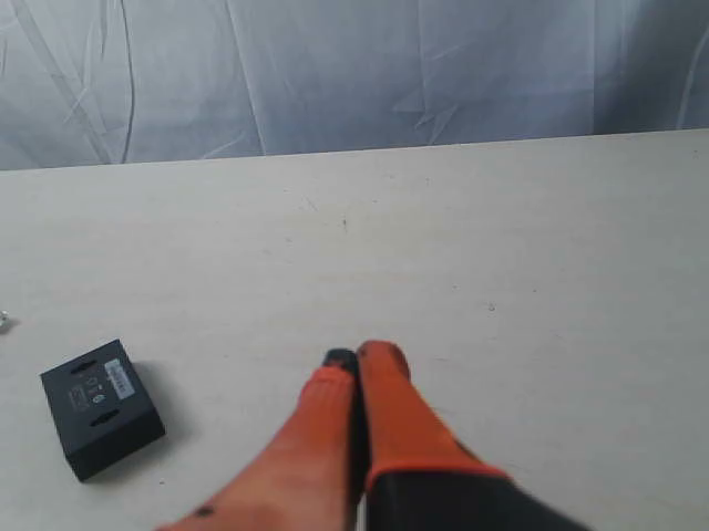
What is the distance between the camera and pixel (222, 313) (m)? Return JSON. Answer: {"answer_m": 0.440}
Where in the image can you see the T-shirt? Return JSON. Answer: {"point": null}
